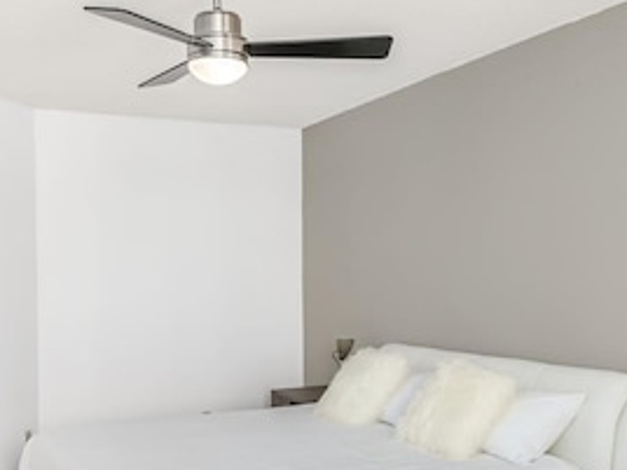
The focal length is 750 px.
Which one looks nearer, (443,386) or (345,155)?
(443,386)

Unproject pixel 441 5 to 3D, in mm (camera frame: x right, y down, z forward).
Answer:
(556, -1014, 3480)

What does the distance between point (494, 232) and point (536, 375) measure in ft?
2.92

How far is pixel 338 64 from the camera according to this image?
4.36m

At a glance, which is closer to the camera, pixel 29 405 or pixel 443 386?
pixel 443 386

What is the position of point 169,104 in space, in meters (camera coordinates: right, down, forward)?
(-0.99, -0.88, 5.11)

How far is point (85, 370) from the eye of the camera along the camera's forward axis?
520 centimetres

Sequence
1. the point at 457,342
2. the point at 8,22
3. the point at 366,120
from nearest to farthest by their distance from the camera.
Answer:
the point at 8,22 < the point at 457,342 < the point at 366,120

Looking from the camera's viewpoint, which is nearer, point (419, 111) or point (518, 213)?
point (518, 213)

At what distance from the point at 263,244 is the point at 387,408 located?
2.38 metres

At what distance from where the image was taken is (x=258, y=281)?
5912 mm

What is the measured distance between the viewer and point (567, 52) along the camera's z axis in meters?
3.77

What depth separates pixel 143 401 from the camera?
17.6ft

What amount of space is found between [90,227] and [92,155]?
0.52 meters

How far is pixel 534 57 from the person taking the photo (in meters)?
3.94

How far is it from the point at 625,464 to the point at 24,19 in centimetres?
325

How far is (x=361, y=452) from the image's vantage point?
3.26 metres

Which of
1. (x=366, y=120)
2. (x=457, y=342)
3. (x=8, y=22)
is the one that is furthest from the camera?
(x=366, y=120)

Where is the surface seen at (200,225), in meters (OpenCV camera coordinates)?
(-0.88, -0.06, 5.70)

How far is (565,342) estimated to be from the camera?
3719 millimetres

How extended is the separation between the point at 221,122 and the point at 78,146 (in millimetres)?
1112

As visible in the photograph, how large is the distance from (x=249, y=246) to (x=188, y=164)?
80cm

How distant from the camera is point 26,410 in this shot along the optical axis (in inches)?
194
